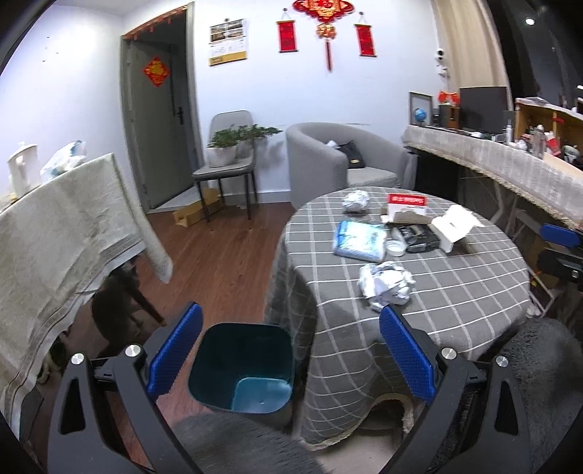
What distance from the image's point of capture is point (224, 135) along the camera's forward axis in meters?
1.32

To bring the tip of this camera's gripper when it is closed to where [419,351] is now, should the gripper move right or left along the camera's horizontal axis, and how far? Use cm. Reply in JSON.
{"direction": "right", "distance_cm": 5.1}

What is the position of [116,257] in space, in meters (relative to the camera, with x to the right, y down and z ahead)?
(-0.455, 0.043, 0.455)

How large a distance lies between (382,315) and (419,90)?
82.38 inches

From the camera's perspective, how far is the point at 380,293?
0.21 metres

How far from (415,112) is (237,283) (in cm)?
184.6

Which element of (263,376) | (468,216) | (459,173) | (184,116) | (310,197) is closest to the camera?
(468,216)

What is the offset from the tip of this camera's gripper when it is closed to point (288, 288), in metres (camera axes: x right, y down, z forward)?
(-0.002, 0.040, 0.219)

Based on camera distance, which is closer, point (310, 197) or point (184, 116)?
point (310, 197)

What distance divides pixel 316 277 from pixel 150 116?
2622 mm

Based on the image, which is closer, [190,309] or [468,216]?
[190,309]

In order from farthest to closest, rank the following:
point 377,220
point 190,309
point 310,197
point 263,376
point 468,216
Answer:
point 310,197 → point 263,376 → point 377,220 → point 468,216 → point 190,309

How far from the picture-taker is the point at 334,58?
1.29 metres

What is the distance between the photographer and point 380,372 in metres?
0.23

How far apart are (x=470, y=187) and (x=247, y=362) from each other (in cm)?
189.8

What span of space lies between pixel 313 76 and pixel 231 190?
120.4 cm

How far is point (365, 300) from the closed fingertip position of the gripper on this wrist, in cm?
14.2

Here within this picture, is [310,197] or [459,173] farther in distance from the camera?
[459,173]

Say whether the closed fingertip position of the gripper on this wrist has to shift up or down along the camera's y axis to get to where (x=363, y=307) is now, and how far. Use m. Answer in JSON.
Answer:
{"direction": "down", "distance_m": 0.038}

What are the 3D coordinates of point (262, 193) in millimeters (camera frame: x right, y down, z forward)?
(-234, -422, 1913)

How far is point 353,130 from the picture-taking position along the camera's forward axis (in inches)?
58.54

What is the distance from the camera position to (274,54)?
1.29 m

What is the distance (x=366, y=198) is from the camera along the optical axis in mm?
423

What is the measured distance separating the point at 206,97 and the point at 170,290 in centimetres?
153.0

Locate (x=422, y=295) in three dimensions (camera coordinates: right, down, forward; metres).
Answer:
(0.162, 0.066, 0.233)

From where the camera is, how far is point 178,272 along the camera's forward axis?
3.822 feet

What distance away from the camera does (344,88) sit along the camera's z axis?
4.657 ft
